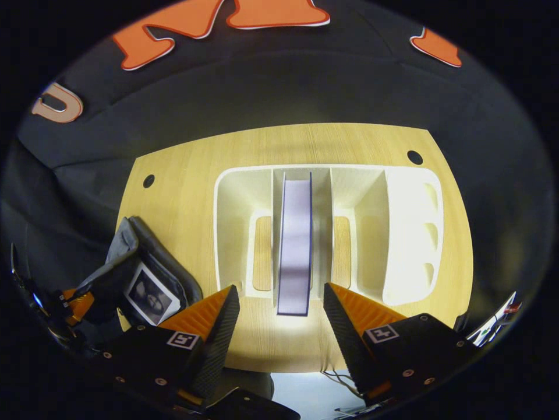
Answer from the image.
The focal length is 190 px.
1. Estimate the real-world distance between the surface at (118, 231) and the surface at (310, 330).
I get 589mm.
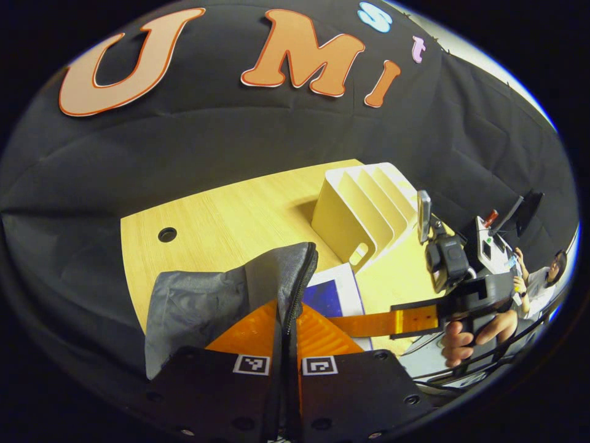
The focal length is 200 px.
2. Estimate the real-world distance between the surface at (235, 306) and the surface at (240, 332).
I get 291mm.
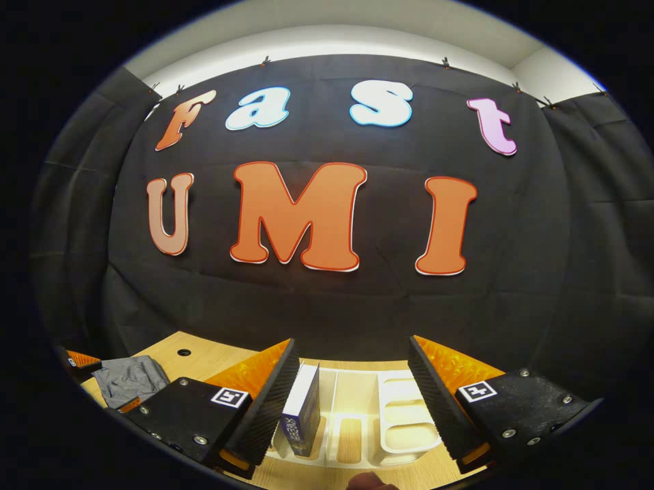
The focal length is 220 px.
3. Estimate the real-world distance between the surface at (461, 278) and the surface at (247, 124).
I get 826mm.
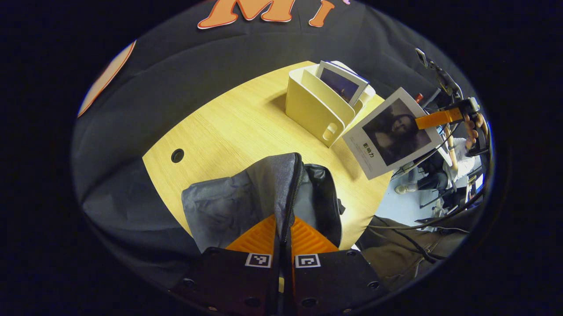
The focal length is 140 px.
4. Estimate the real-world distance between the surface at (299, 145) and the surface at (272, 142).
I get 89mm.
